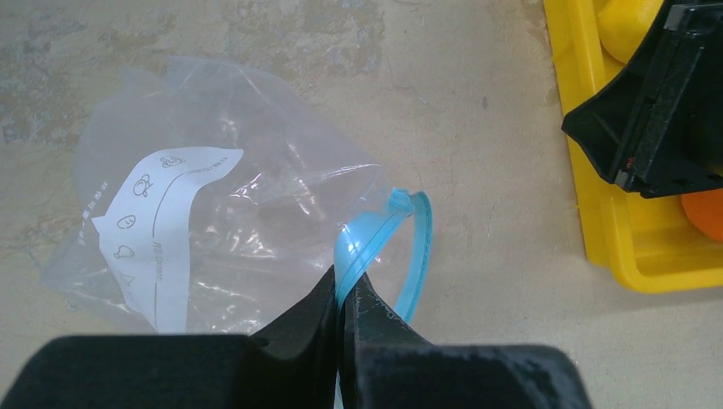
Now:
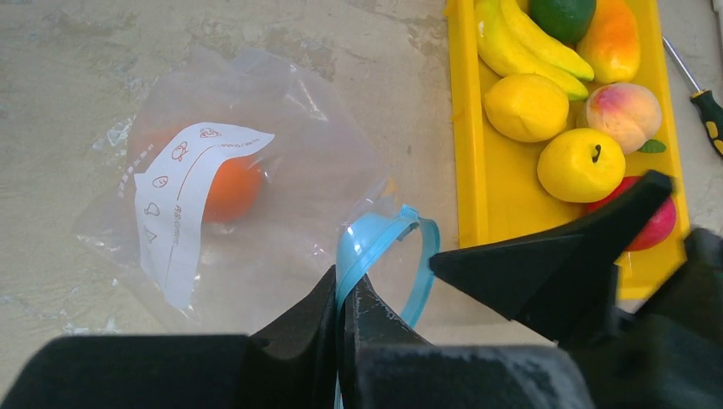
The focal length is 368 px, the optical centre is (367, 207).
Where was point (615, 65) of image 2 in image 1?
out of view
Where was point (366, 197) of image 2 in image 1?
[438, 166]
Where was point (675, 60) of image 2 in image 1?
out of view
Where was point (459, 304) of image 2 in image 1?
[569, 281]
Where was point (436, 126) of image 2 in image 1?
[515, 67]
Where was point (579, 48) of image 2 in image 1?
out of view
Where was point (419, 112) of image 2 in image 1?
[492, 54]
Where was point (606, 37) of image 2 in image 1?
out of view
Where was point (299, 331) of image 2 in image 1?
on the gripper
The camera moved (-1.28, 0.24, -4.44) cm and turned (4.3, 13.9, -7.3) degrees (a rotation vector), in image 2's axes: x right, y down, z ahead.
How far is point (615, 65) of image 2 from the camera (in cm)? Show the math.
In image 1: out of view, so can't triangulate
Depth by eye ≈ 40.3 cm
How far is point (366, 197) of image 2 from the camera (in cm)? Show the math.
In image 1: (438, 166)
Lens distortion: small
Corrected for the turn = (438, 166) rotated by (-4.3, -13.9, 7.3) degrees = (351, 198)
Disparity in x = 351 - 366 = -15 px
Pixels from centre = 351 - 367 = -16 px
Depth = (focal length × move right - pixels from centre × move ahead) / disparity = (368 × (-1.28) - (-16) × (-4.44)) / (-15) = (-471.04 - 71.04) / (-15) = -542.08 / (-15) = 36.1 cm
